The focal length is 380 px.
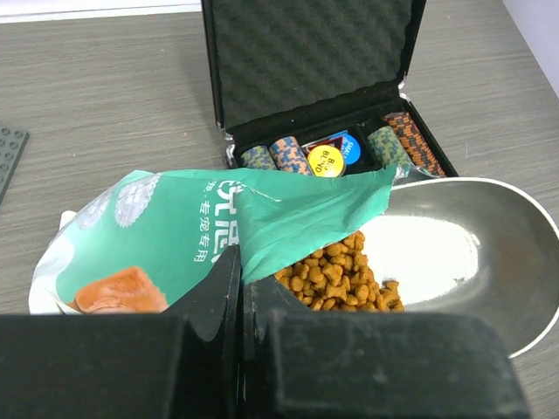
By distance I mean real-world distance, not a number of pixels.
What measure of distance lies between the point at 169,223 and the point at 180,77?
429mm

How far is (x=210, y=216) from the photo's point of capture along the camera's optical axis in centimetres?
17.1

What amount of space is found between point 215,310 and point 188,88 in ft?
1.69

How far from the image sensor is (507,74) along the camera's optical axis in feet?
2.35

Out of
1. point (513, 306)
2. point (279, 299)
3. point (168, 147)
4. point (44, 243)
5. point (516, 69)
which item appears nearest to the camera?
point (279, 299)

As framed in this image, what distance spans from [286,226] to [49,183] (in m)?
0.43

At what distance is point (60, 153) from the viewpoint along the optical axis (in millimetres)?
464

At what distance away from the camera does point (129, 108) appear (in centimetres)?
50.9

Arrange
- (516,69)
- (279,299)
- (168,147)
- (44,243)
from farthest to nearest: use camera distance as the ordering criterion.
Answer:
(516,69) → (168,147) → (44,243) → (279,299)

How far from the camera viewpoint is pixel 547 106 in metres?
0.71

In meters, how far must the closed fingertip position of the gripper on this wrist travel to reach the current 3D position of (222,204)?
0.03

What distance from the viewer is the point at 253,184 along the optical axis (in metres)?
0.17

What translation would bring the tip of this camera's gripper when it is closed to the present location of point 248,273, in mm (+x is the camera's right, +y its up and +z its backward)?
(7, 0, 36)

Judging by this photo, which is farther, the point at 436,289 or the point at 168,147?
the point at 168,147

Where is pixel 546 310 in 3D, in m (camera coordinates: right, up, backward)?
(0.108, -0.041, -0.162)

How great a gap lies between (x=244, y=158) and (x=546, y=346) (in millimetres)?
483

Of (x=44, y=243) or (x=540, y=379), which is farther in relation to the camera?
(x=540, y=379)

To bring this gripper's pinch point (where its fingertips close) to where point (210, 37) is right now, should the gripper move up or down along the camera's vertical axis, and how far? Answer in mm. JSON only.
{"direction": "up", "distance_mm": 204}

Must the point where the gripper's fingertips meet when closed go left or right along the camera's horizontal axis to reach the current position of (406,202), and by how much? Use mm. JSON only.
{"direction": "right", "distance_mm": 74}

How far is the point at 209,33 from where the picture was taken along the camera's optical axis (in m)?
0.40

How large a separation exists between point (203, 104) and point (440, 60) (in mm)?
433

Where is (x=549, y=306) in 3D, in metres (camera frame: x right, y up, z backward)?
(0.109, -0.040, -0.161)

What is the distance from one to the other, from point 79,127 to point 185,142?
0.467 ft

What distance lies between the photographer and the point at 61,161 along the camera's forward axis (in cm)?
46.0

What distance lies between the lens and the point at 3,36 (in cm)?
49.9

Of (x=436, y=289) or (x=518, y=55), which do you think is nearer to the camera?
(x=436, y=289)

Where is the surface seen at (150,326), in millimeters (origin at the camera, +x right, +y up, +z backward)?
(-12, -10, -33)
